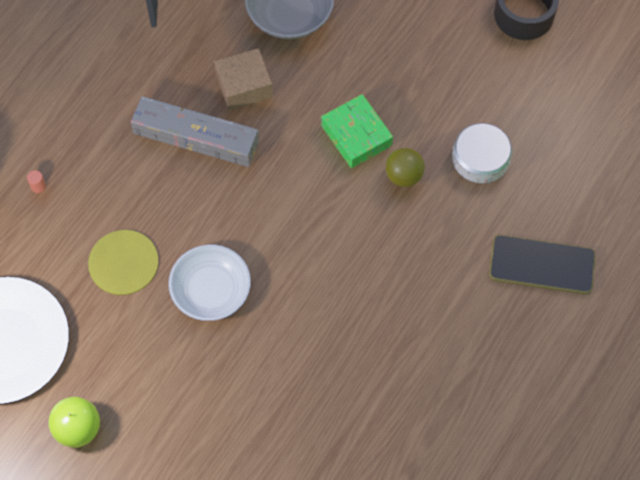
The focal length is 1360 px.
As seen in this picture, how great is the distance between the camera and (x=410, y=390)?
6.089 ft

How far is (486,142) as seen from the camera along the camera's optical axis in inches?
77.59

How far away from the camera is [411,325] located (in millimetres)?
1894

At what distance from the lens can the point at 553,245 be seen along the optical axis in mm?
1934

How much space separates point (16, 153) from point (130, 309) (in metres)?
0.306

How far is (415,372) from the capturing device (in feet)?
6.123

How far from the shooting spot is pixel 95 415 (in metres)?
1.796

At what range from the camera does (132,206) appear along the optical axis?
1968 mm

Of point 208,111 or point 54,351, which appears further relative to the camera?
point 208,111

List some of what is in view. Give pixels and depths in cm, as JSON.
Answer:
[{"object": "phone", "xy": [542, 264], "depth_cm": 192.2}, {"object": "can", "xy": [482, 153], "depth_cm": 196.4}]

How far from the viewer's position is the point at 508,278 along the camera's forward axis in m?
1.914

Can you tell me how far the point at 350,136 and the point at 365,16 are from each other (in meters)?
0.229

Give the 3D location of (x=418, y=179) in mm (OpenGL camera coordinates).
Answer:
(142, 87, -1950)

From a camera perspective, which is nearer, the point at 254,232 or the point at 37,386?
the point at 37,386

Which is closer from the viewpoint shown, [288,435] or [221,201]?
[288,435]

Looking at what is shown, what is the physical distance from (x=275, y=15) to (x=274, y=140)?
0.709 ft

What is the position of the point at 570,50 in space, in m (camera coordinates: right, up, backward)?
(0.383, 0.290, -2.075)

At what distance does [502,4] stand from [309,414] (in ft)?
2.273
